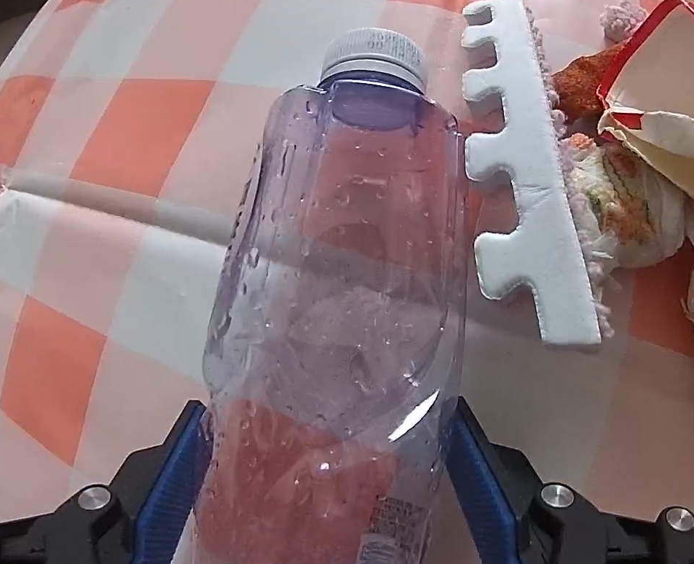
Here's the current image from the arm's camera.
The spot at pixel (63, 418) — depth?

0.144 m.

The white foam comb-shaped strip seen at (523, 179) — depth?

0.097 m.

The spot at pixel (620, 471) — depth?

0.109 m.

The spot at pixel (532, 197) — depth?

0.095 m.

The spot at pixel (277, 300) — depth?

0.099 m.

